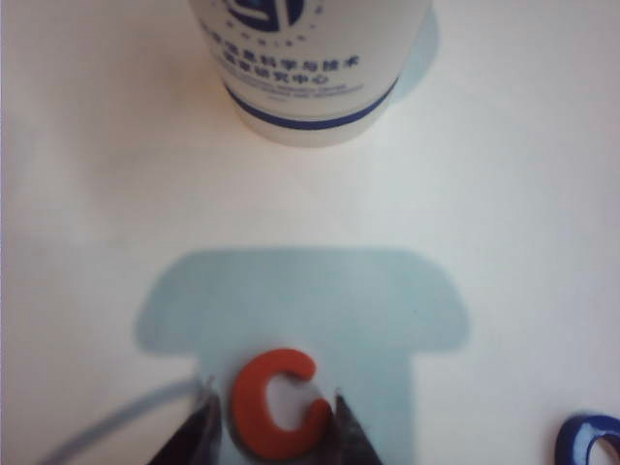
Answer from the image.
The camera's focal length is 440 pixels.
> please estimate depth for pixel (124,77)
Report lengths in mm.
141 millimeters
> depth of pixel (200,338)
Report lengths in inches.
4.4 inches
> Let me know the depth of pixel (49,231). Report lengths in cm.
12.2 centimeters
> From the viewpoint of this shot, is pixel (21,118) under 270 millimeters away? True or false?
true
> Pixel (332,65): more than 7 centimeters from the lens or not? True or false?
true
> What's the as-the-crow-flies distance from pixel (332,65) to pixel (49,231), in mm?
89 millimeters
